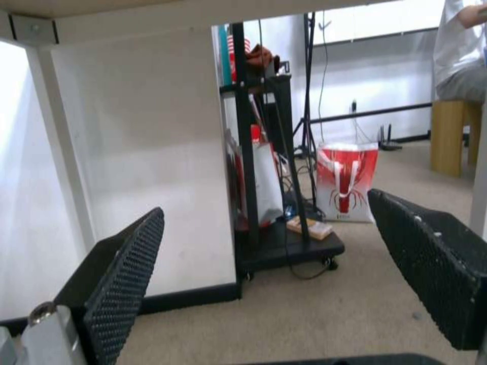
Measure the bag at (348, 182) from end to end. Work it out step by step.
Real size: about 26.2 cm
Edges: (317, 182), (371, 182)
Apparent size = 371 - 317 = 54 px
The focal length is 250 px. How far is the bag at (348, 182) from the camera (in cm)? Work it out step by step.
Depth = focal length * real size / apparent size = 250 * 26.2 / 54 = 121.3 cm
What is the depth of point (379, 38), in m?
2.49
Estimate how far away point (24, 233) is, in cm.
81.5
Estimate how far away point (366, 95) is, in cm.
288.4
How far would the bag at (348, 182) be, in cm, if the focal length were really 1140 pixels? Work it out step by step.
Depth = focal length * real size / apparent size = 1140 * 26.2 / 54 = 553.1 cm
